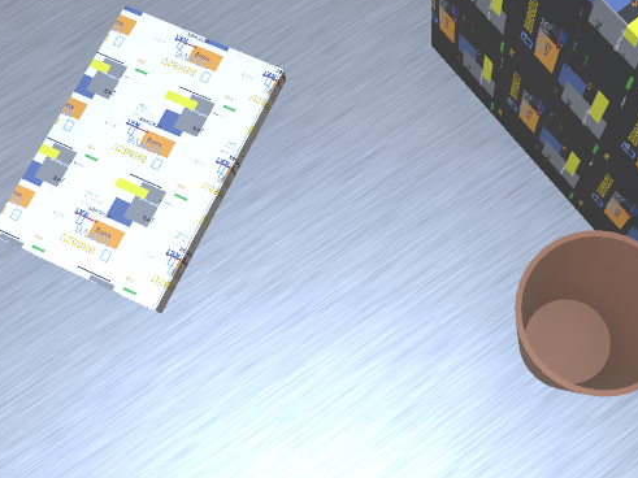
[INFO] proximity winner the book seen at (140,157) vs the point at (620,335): the point at (620,335)
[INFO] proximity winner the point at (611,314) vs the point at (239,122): the point at (611,314)
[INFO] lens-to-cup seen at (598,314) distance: 0.471 meters
